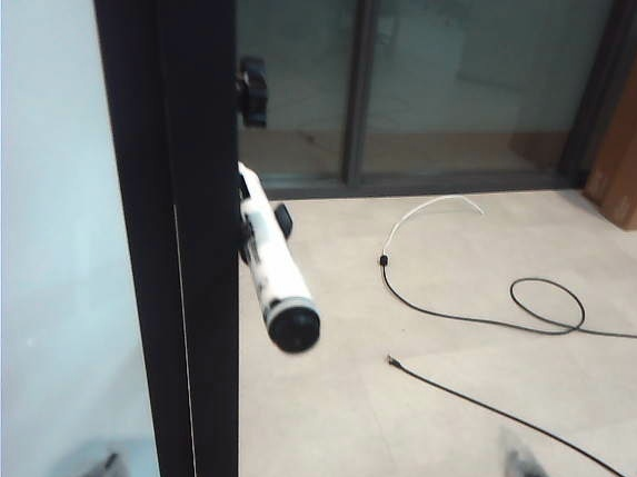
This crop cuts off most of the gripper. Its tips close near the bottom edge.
With the gripper as reference, the small black holder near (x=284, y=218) sits to the left.
To center on the pen, the arm must translate left.
The pen has a depth from the camera of 164 mm.
